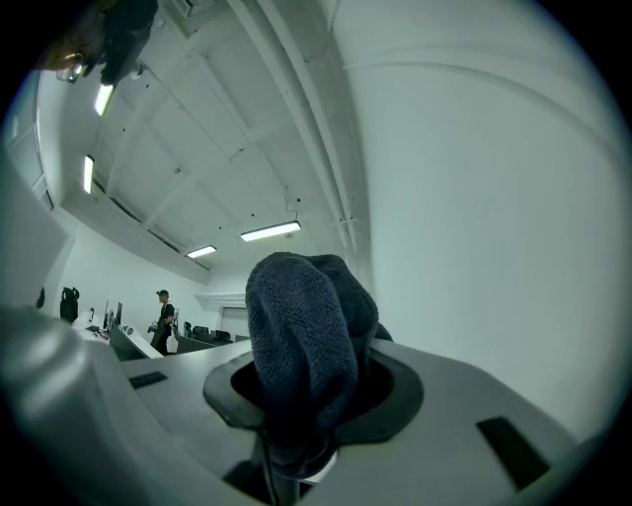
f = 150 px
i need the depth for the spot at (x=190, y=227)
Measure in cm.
About 321.0cm.

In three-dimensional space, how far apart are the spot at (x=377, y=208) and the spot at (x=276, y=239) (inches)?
About 111.0in.

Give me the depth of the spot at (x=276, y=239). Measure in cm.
About 367.1cm.

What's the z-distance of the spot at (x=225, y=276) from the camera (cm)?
About 443.9cm.

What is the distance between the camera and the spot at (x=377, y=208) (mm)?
About 1355mm.

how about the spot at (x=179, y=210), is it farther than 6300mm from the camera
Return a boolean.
False

